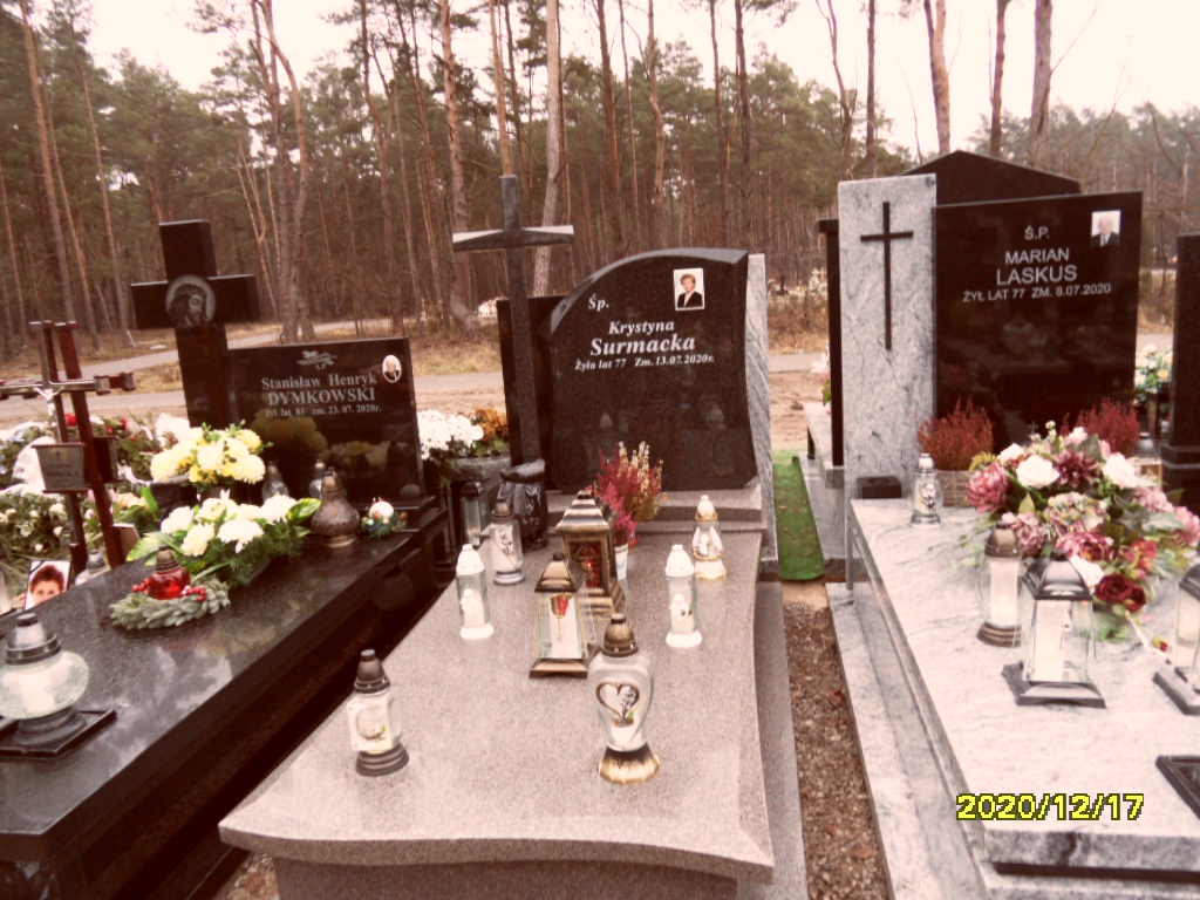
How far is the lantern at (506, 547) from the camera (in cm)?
246.7
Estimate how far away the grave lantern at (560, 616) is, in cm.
188.3
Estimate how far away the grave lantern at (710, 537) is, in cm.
277.7
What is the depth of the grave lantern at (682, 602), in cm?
219.7
